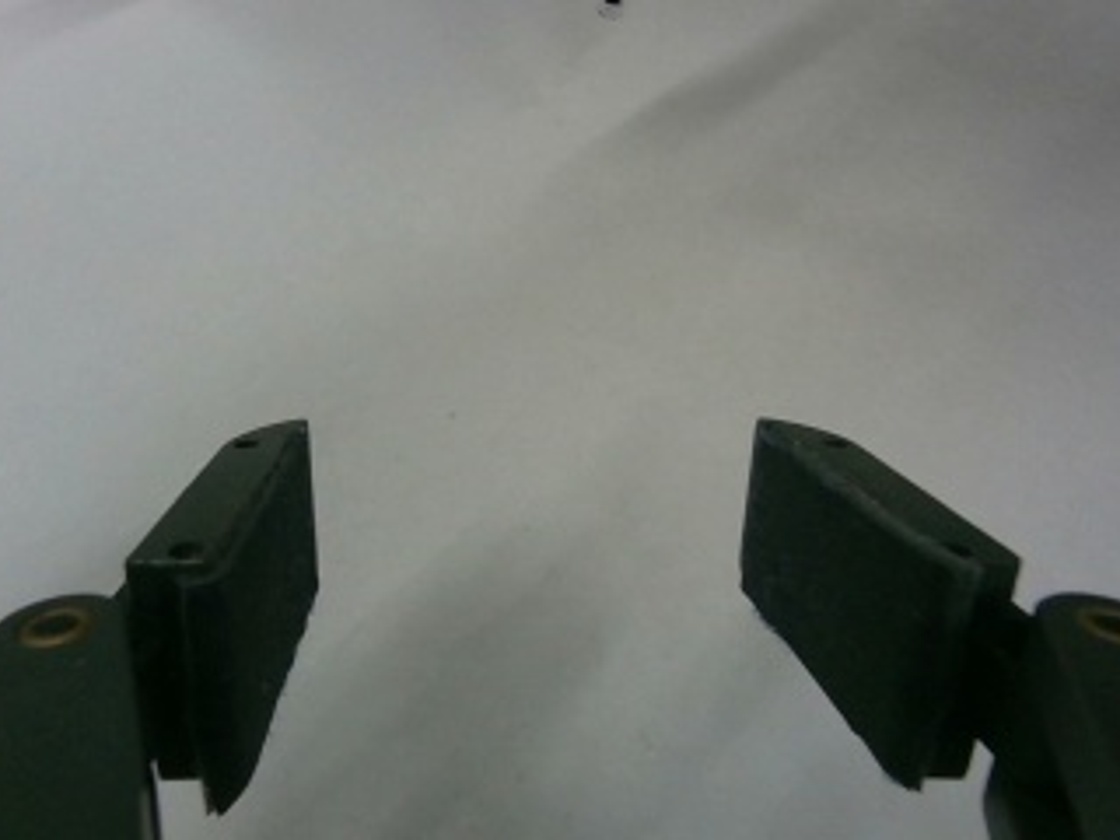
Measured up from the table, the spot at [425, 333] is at 0 cm.
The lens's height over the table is 13 cm.
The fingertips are 3 cm off the table.
